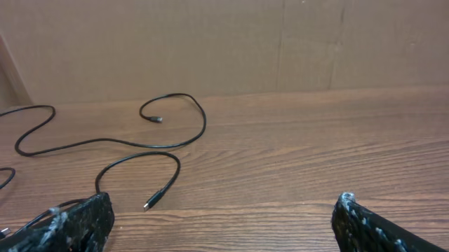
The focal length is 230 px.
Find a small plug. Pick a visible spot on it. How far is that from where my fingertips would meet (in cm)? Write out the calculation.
Where the fingertips would meet: pixel (222, 207), depth ≈ 9.5 cm
Small plug: pixel (156, 197), depth ≈ 31.0 cm
Ahead = object depth - fingertip depth = 31.0 - 9.5 = 21.5 cm
Right of the fingertips ≈ -9.2 cm
Down from the fingertips ≈ 6.3 cm
Total distance = √(ahead² + right² + down²) = √(21.5² + (-9.2)² + 6.3²) = 24.2 cm
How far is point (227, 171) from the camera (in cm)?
35.6
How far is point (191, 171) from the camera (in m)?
0.359
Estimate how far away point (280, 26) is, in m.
0.546
